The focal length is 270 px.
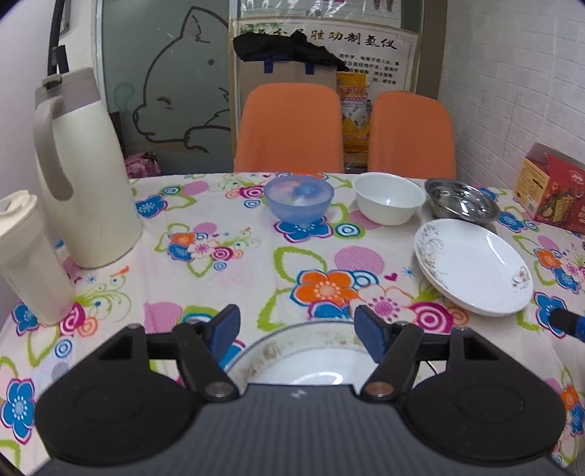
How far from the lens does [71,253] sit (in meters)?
0.279

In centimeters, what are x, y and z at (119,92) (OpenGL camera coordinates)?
(-108.1, 89.4, -114.7)

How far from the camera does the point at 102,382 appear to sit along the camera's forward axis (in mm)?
50

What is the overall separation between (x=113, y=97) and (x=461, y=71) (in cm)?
190.0

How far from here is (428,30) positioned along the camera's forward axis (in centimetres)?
97.0

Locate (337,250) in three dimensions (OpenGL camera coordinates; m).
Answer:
(0.045, -0.009, -0.350)

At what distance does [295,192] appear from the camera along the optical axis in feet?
1.364

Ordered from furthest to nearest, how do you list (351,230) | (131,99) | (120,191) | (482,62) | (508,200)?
(131,99) → (482,62) → (508,200) → (351,230) → (120,191)

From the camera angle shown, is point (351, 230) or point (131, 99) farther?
point (131, 99)

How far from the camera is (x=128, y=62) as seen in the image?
1047 millimetres

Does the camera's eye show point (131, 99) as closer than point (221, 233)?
No

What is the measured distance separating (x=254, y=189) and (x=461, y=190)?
1.263ft

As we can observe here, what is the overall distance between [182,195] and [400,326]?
456mm

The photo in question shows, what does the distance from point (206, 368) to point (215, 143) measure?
5.102 ft

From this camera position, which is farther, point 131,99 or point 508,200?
point 131,99

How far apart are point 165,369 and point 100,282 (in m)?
0.169

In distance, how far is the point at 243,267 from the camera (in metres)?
0.320

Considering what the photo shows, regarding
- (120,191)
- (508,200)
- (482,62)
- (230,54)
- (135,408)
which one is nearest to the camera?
(135,408)

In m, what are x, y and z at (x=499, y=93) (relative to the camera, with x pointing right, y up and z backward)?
(0.761, 0.580, -0.723)

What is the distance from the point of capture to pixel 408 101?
0.871 metres

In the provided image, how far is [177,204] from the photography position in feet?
1.414

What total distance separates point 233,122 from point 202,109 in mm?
217

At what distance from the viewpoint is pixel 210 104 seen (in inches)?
50.40
